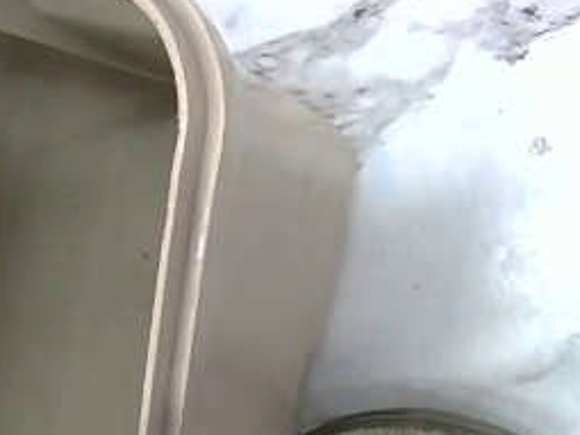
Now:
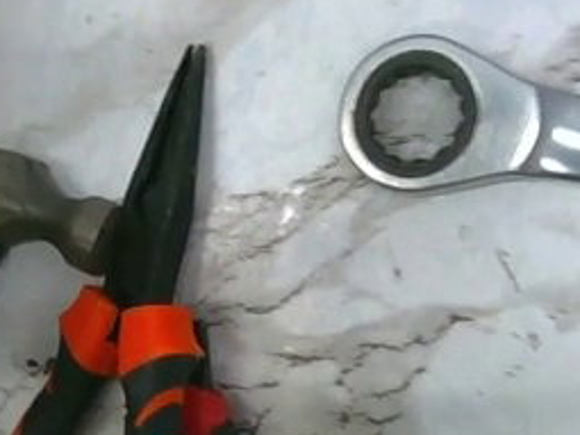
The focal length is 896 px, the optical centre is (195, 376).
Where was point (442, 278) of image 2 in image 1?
out of view
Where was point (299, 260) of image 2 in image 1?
out of view
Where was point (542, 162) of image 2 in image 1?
out of view
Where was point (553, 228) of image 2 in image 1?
out of view
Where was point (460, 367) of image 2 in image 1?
out of view
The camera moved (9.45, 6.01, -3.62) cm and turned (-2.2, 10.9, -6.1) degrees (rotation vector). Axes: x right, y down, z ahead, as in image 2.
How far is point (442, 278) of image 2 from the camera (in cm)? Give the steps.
In image 1: out of view, so can't triangulate
Estimated depth: about 22.0 cm
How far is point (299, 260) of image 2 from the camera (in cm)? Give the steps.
In image 1: out of view, so can't triangulate
Estimated depth: about 23.1 cm
